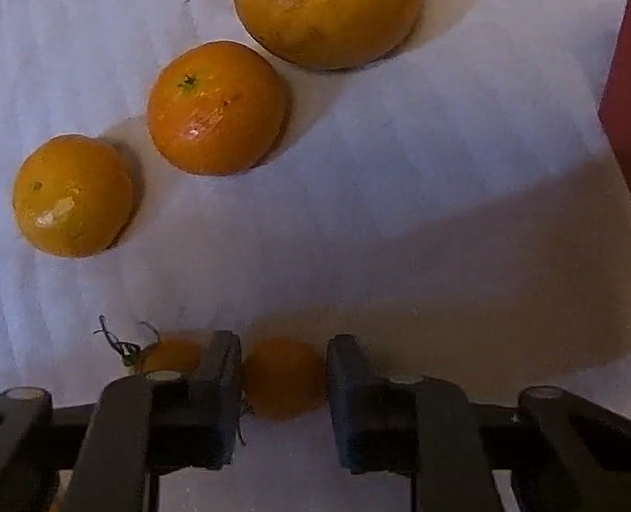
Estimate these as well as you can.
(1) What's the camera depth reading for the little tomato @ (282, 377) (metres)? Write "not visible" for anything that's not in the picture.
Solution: 0.164
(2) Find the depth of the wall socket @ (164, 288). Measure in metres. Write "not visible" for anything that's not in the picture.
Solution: not visible
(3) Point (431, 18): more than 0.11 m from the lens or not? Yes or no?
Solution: Yes.
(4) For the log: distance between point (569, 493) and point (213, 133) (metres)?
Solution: 0.138
